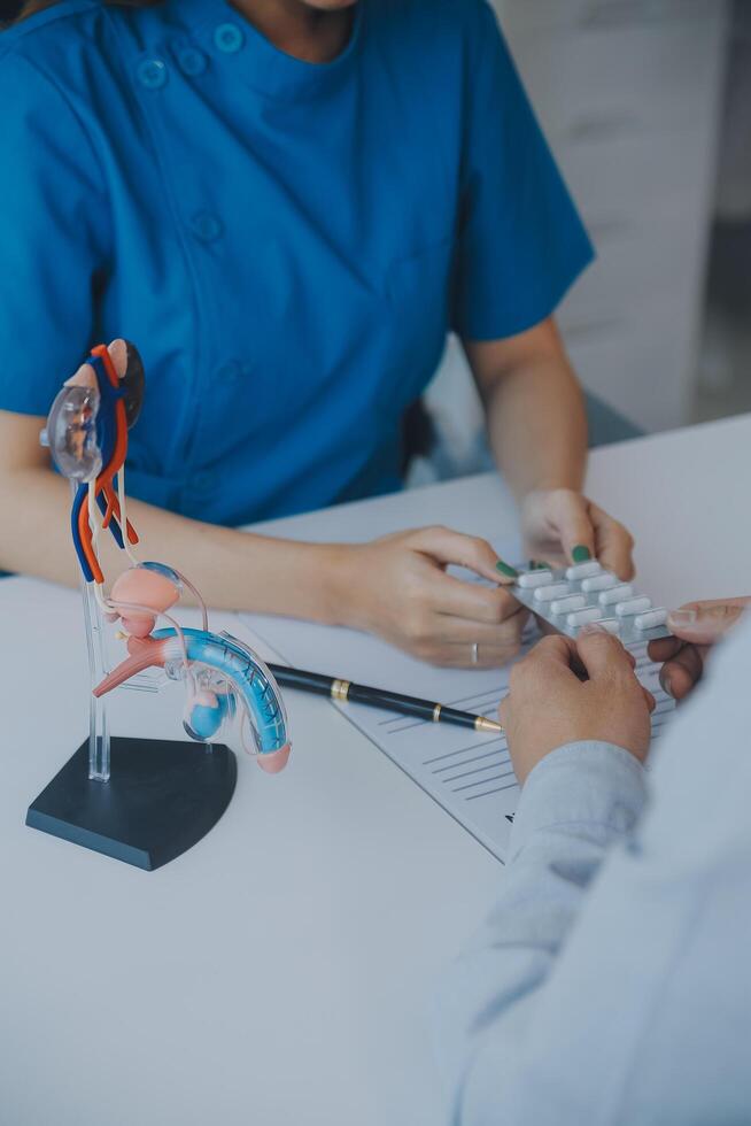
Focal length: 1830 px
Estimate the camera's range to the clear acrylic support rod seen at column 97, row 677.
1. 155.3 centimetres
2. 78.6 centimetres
2
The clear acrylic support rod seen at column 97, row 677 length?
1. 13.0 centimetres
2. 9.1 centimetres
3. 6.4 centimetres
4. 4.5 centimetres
1
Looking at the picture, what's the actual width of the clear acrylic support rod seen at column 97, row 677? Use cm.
0.7 centimetres
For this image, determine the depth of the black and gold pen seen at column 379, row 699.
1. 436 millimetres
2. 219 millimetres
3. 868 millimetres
3
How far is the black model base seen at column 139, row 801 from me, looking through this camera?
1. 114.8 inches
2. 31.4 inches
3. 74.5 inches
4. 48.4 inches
2
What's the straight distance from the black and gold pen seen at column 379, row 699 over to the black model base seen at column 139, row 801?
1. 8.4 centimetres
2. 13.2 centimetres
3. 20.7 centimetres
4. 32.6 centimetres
2
